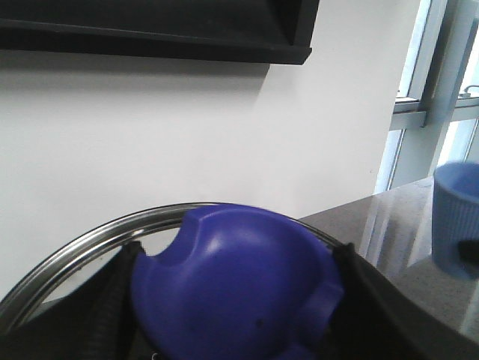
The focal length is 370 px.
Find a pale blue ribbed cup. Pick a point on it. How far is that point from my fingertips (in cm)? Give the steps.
Where the fingertips would meet: pixel (238, 270), depth: about 11.6 cm
Pale blue ribbed cup: pixel (456, 179), depth: about 40.2 cm
Ahead = object depth - fingertip depth = 40.2 - 11.6 = 28.6 cm
Right of the fingertips: about 23.5 cm
Down from the fingertips: about -1.7 cm
Straight-line distance = sqrt(ahead^2 + right^2 + down^2) = sqrt(28.6^2 + 23.5^2 + (-1.7)^2) = 37.1 cm
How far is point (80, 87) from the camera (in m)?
0.399
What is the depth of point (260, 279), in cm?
11.5
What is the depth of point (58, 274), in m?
0.161
